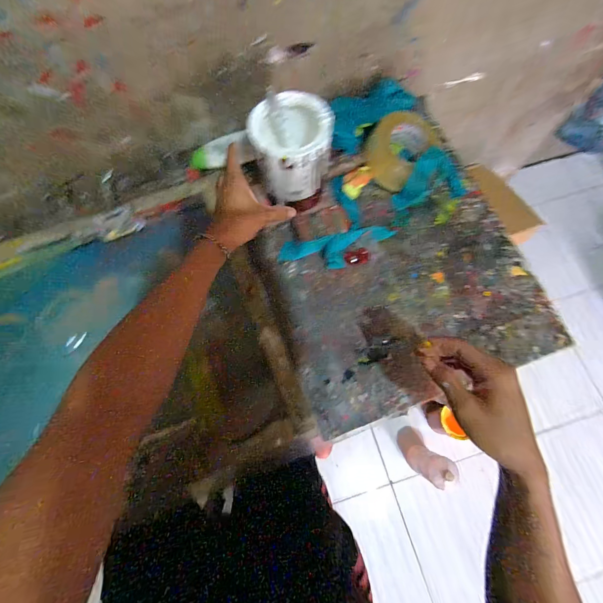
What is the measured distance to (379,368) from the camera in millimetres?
475

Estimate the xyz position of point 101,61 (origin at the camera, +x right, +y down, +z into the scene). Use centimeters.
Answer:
(-28.1, -33.8, 42.8)

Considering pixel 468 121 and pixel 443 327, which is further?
pixel 468 121

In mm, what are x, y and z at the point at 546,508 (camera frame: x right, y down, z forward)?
(224, 189, 278)

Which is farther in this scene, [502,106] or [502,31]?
[502,106]

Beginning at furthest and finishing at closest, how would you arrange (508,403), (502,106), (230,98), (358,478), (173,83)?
(358,478) > (502,106) > (230,98) > (173,83) > (508,403)

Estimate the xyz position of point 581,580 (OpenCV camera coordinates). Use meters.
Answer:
(0.899, 0.898, 0.980)

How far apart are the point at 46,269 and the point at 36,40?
0.319m

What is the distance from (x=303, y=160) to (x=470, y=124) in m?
0.603

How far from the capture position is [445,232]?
1.779 ft

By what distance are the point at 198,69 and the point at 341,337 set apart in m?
0.475

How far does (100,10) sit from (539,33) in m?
0.759

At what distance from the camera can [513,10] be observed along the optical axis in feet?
1.741

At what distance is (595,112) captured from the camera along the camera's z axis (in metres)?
1.248

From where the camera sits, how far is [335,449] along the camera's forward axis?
1.040m

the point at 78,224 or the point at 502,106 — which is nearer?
the point at 78,224

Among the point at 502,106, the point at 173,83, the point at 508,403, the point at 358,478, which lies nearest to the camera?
the point at 508,403

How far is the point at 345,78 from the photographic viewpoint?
1.793ft

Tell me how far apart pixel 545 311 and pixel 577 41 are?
0.604 metres

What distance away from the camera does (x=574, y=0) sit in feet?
1.796

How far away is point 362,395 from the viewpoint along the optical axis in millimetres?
466

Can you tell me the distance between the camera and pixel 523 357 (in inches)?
19.01

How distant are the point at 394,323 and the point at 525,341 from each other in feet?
0.685
